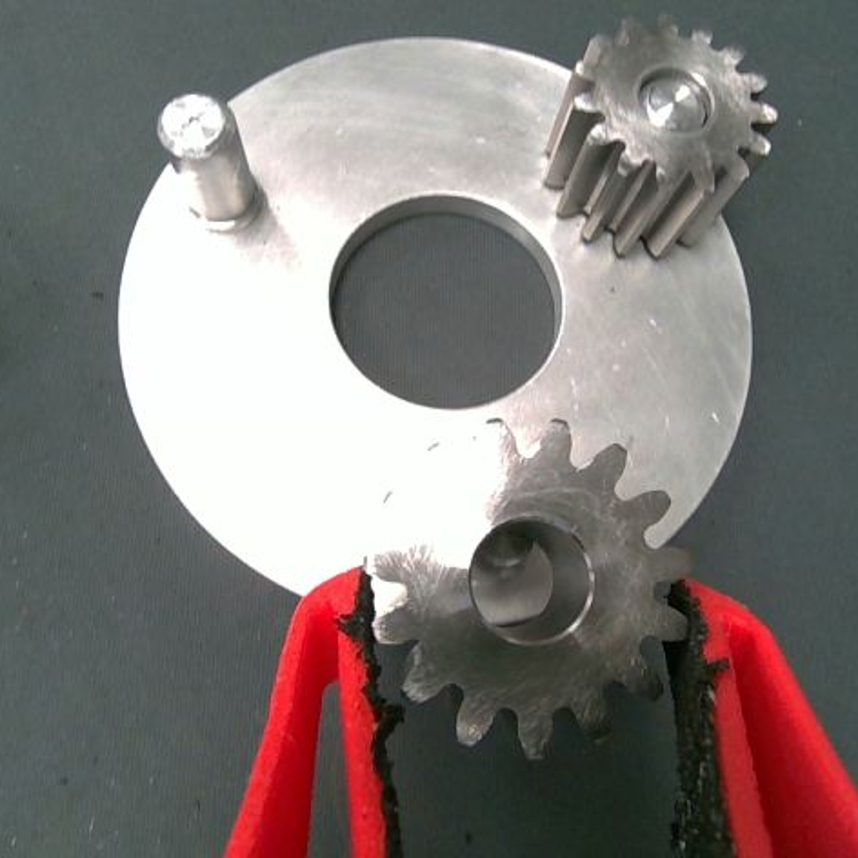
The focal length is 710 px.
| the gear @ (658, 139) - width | 3.8 cm |
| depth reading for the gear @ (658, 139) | 13.1 cm |
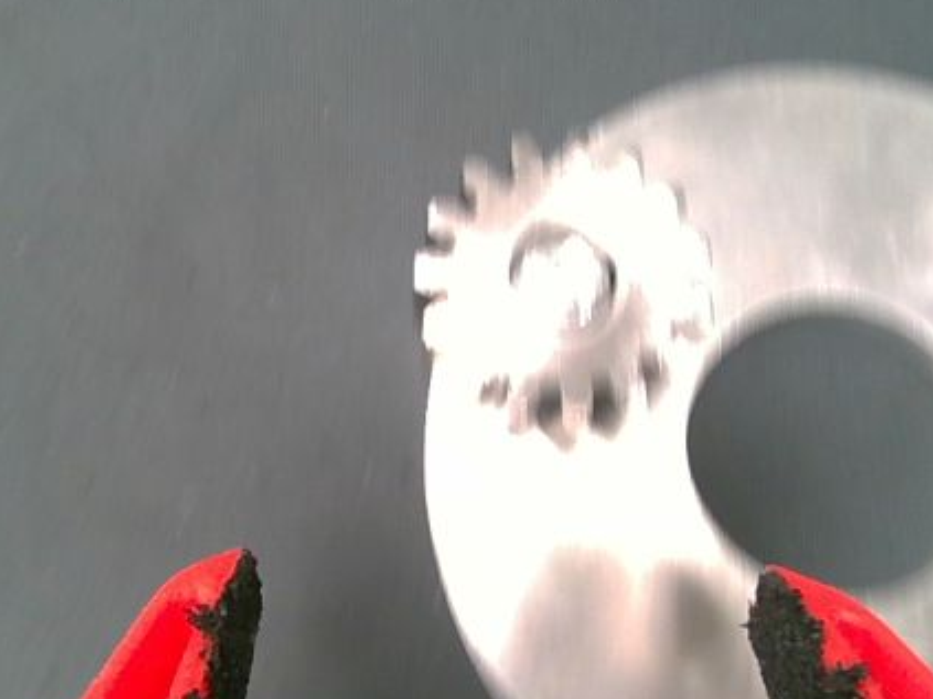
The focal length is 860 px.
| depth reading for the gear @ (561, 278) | 12.1 cm |
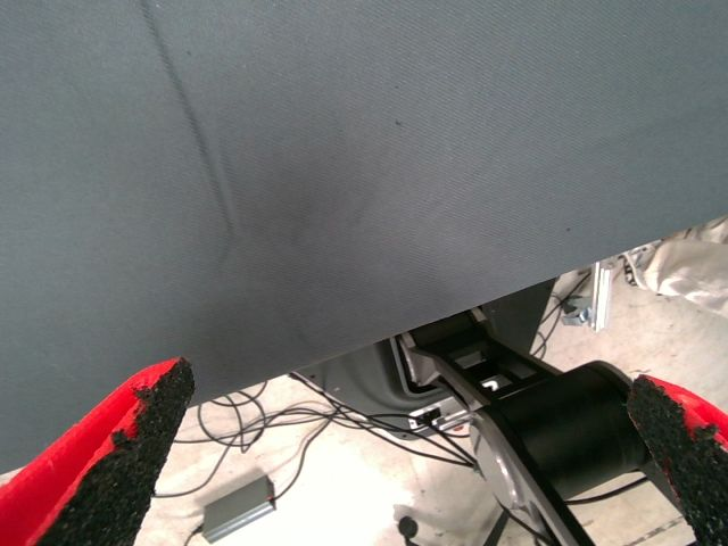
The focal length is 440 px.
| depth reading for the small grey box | 119.2 cm |
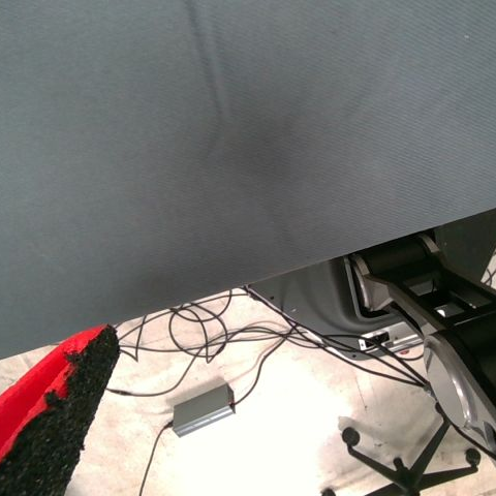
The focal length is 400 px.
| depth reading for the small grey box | 124.7 cm |
